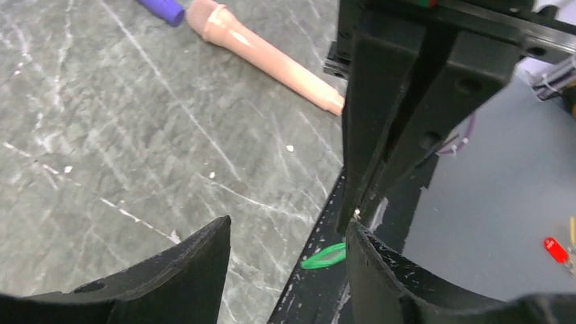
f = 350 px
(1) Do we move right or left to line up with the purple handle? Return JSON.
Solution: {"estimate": "left"}
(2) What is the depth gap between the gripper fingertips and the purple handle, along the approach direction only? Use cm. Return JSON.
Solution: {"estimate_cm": 35.3}
